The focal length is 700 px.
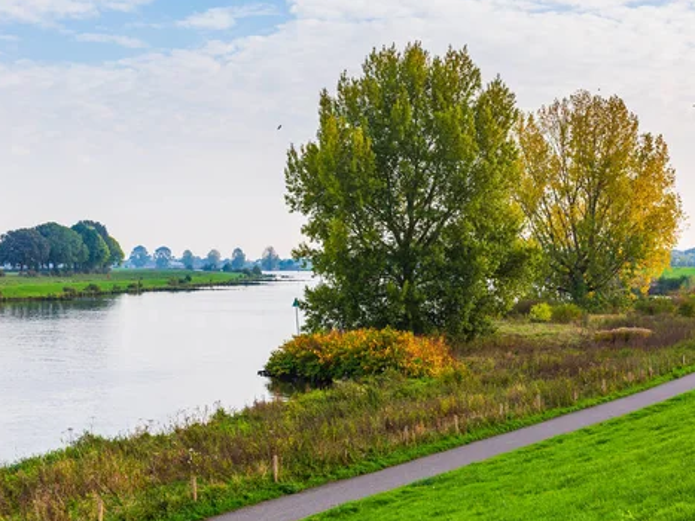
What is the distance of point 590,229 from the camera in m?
55.7

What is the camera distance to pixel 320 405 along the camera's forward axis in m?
26.6

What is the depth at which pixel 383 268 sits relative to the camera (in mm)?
39580

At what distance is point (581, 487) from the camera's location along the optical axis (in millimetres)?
13769

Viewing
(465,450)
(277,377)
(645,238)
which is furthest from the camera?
(645,238)

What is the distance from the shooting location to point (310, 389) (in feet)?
110

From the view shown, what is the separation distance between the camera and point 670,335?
4129 centimetres

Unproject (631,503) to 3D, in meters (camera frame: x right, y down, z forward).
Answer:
(4.71, 4.03, 11.74)

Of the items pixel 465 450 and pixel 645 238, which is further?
pixel 645 238

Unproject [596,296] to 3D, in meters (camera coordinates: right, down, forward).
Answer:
(20.21, 2.96, 57.40)

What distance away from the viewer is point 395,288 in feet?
126

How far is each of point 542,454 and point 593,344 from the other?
23068 mm

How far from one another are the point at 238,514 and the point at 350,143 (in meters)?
26.7

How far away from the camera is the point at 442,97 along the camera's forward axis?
4066 cm

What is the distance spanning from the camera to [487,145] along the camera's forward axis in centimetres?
4090

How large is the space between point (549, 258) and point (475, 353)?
72.7 ft

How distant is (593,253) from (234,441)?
42575mm

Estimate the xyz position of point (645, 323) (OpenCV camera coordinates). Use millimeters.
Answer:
(20648, 4380, 49010)

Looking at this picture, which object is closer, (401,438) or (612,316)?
(401,438)

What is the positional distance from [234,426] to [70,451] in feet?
17.4

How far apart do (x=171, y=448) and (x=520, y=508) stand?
11864 millimetres

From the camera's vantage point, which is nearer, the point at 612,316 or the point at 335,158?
the point at 335,158

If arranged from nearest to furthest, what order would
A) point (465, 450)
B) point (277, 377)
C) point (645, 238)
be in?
1. point (465, 450)
2. point (277, 377)
3. point (645, 238)
